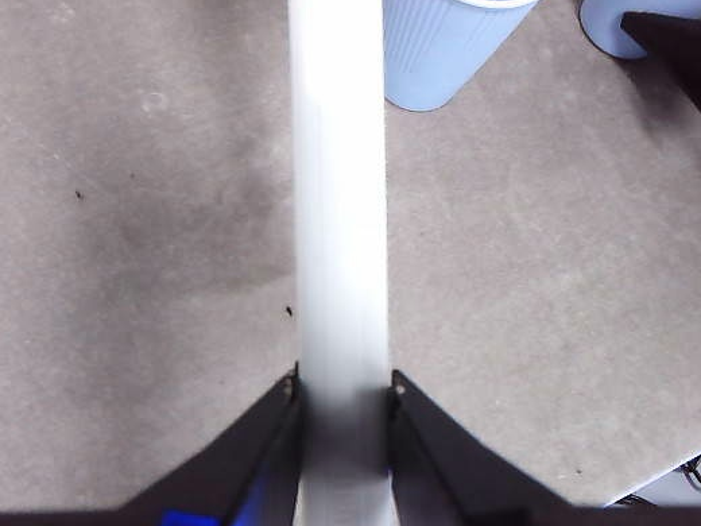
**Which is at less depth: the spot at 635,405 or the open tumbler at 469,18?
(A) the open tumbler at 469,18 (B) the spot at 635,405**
A

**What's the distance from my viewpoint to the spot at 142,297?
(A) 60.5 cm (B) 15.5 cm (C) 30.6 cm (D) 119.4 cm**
C

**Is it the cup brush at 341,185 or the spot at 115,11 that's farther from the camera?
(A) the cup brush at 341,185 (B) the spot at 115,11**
B

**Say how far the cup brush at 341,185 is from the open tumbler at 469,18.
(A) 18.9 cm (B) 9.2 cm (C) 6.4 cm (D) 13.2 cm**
A

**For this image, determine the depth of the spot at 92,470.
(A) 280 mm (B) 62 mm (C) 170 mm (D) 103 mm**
A

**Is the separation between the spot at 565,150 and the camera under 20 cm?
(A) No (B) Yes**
A

